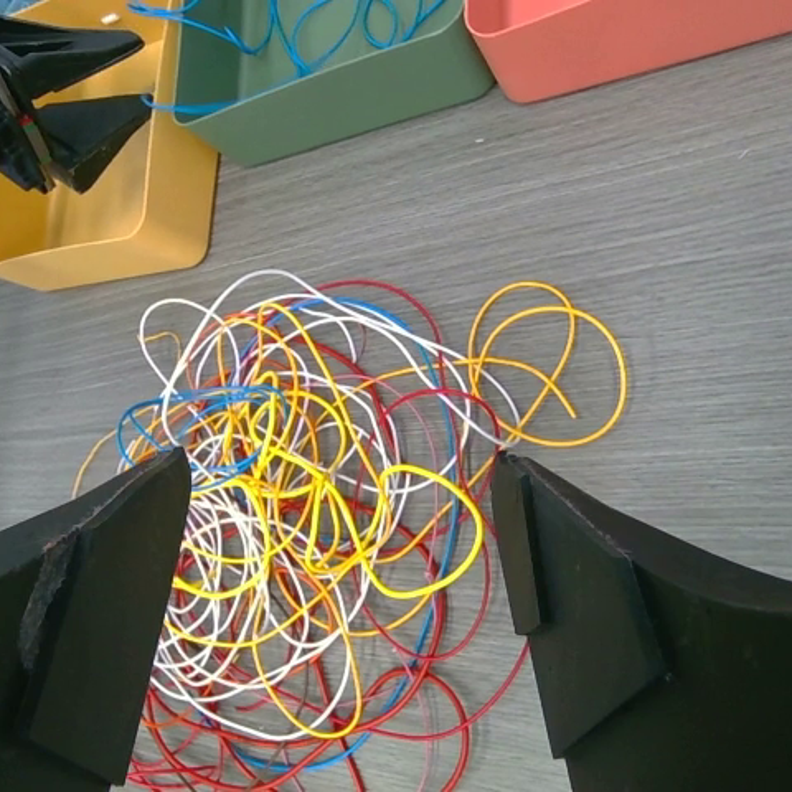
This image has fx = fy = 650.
Prompt: how far ahead along the gripper direction is the yellow bin near <142, 221>
[centimetres]
Response: 24.1

Prompt: Forward distance along the gripper's axis, fingertips to the green tray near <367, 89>, in centimetres?
Response: 25.6

Prompt: Does the hand's line of travel pass the orange bin near <545, 48> at a distance of 5 centimeters or less?
Response: No

Prompt: How much lateral travel brings the tool tip in line with the yellow bin near <142, 221>, in centimetres? Count right as positive.
Response: -12.3

Prompt: In the direction the gripper is pointing, how far off is the orange bin near <545, 48>, in centimetres?
Response: 22.4

Prompt: sideways move needed to align with the green tray, in centimetres? Use signs: + is right.
Response: 0.9

